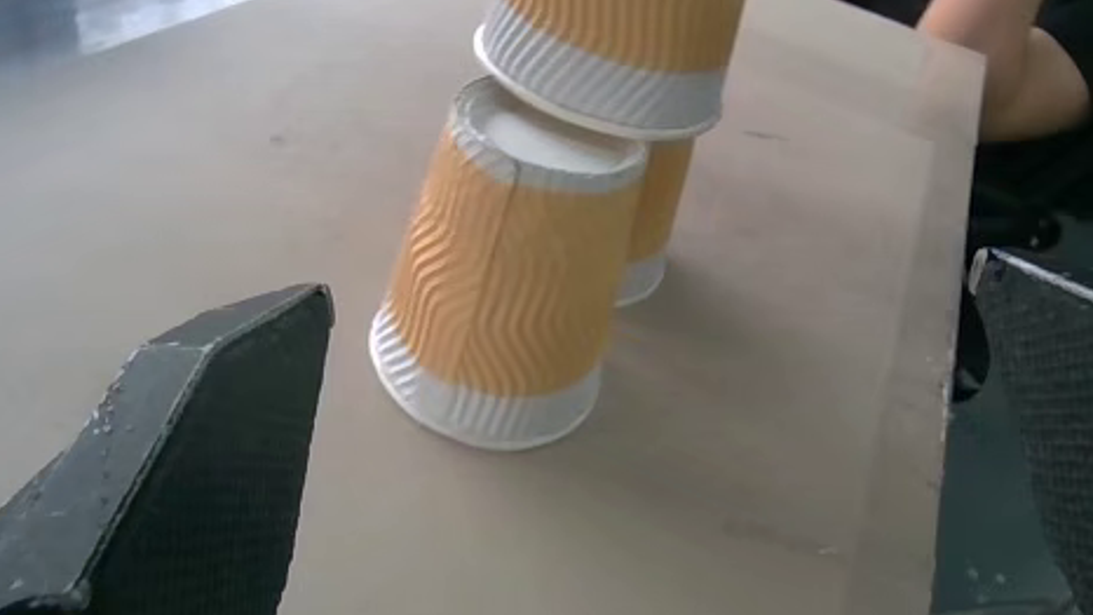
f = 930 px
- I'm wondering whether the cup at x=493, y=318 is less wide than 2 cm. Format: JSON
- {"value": false}
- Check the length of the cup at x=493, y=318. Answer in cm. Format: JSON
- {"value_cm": 9}
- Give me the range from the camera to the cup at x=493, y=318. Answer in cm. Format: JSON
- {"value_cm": 24}
